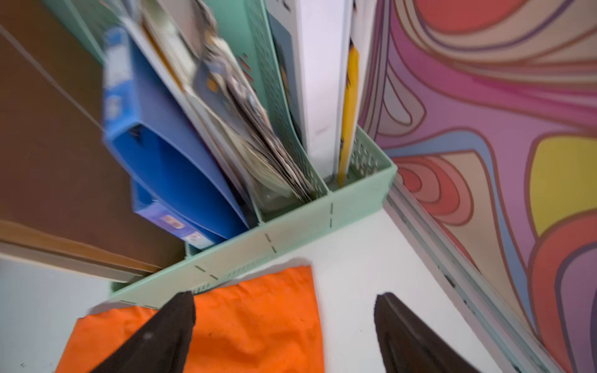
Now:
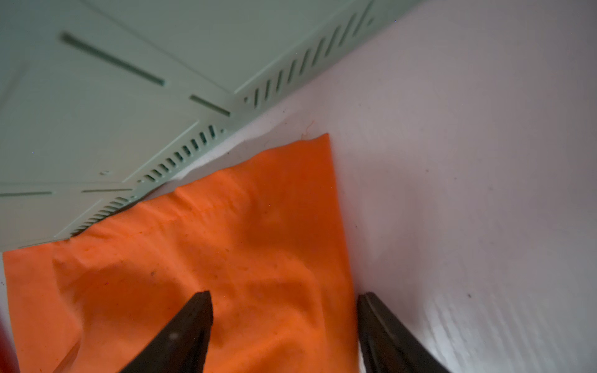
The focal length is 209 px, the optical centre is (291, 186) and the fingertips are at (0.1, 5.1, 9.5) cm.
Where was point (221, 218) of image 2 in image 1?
[263, 299]
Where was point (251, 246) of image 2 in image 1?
[276, 314]
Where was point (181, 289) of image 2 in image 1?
[231, 340]
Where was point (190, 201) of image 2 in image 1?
[247, 289]
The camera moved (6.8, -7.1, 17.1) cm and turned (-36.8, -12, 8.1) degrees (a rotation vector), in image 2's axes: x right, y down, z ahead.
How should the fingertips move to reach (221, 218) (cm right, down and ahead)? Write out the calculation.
Same point in image 1: (263, 299)
Lens distortion: small
Without the rotation = (263, 299) rotated by (36.8, 12, -8.1) degrees = (314, 154)
Shift in x = 314 − 221 = 93 px
Pixels from centre = 314 − 291 = 23 px
Depth = (focal length × move right − pixels from centre × move ahead) / shift = (209 × 6.8 − 23 × 17.1) / 93 = (1421.2 − 393.3) / 93 = 1027.9 / 93 = 11.1 cm
Right of the camera = (x − centre x) × depth / focal length = (221 − 291) × 11.1 / 209 = -3.7 cm
Down from the camera = (y − centre y) × depth / focal length = (218 − 186) × 11.1 / 209 = 1.7 cm
Offset = (right, down, depth) − fingertips = (-3.7, 1.7, 11.1) − (0.1, 5.1, 9.5) = (-3.8, -3.4, 1.6) cm
Is that point where the fingertips would close? no
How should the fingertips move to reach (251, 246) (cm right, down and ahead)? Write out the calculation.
Same point in image 1: (276, 314)
Lens distortion: small, but non-square pixels can throw off triangulation
Estimated depth ≈ 11.0 cm
Right of the camera ≈ -2.1 cm
Down from the camera ≈ 2.9 cm
Offset = (right, down, depth) − fingertips = (-2.1, 2.9, 11.0) − (0.1, 5.1, 9.5) = (-2.2, -2.2, 1.5) cm
Is that point where the fingertips would close? no
